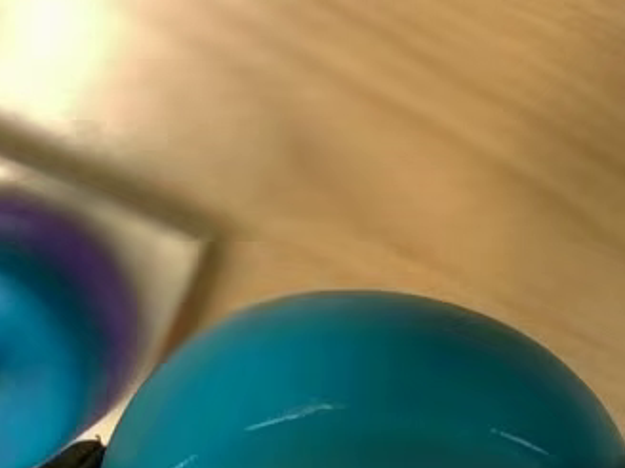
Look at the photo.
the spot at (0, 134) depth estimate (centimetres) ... 23
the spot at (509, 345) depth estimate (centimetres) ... 8
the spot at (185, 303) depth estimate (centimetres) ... 25
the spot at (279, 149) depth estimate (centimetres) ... 23
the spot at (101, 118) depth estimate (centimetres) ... 23
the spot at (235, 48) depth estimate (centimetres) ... 22
